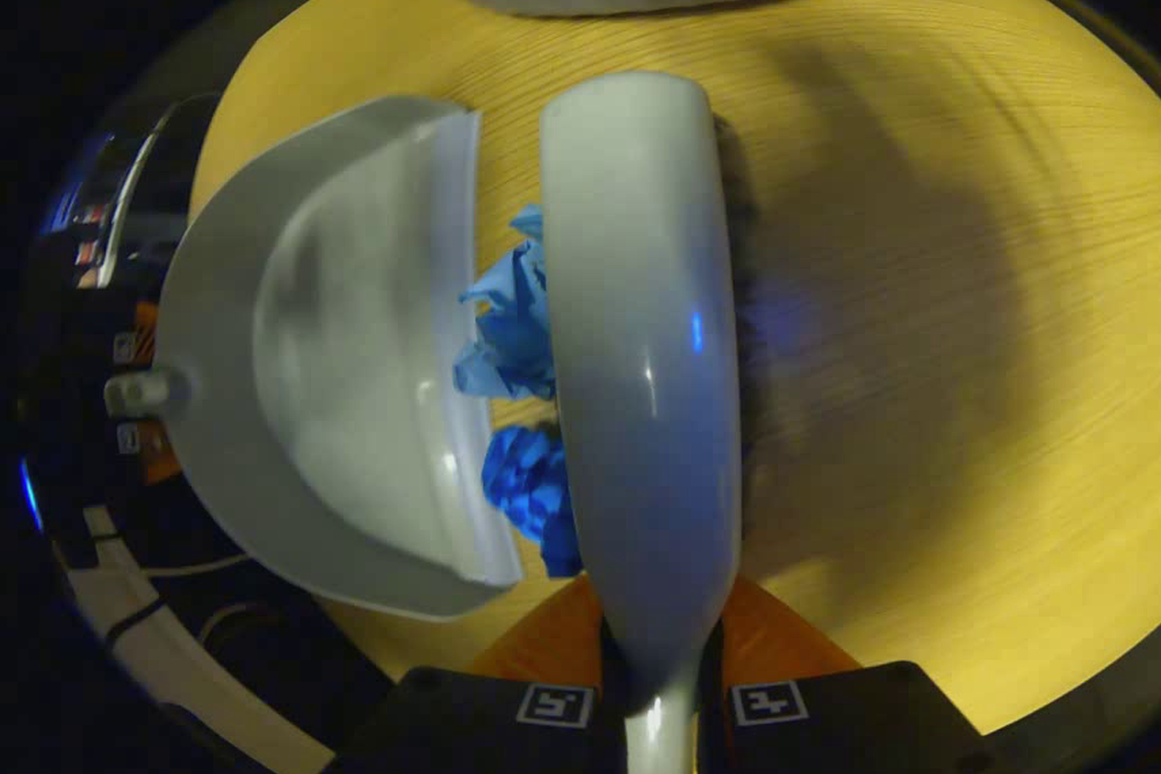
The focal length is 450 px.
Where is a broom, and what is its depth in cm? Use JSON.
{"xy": [642, 348], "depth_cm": 7.9}
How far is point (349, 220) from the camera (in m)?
0.134
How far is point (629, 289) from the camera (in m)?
0.077
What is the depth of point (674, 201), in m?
0.074
